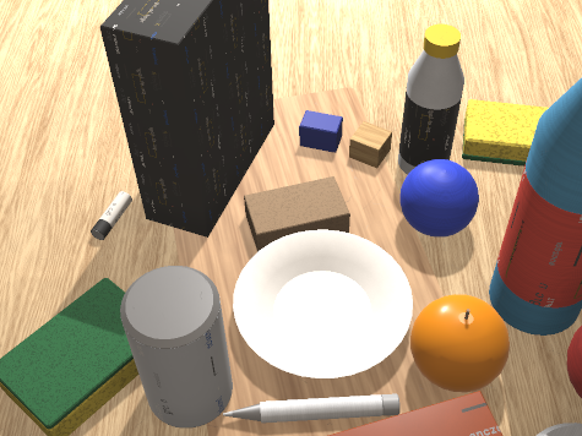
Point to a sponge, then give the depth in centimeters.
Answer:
(70, 363), 60.2 centimeters

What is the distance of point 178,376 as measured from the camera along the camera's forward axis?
0.535m

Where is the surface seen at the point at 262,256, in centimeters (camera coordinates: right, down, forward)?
(-2.4, 3.3, 67.9)

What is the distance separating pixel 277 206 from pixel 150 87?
16.6 centimetres

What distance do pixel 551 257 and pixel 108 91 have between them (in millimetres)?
503

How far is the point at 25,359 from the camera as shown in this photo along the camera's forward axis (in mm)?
605

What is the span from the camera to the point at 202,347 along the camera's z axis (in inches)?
20.56

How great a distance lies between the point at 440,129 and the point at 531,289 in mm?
177

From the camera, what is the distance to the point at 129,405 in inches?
24.11

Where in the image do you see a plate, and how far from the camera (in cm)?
(322,304), 66.4 cm

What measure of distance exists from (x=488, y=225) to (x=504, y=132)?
100 mm

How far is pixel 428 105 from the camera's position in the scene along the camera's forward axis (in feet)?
2.272

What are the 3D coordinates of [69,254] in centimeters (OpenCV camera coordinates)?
(-19.7, 3.2, 71.0)

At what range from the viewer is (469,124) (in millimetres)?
771

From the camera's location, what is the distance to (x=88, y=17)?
0.941m

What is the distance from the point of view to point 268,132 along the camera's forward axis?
803 mm
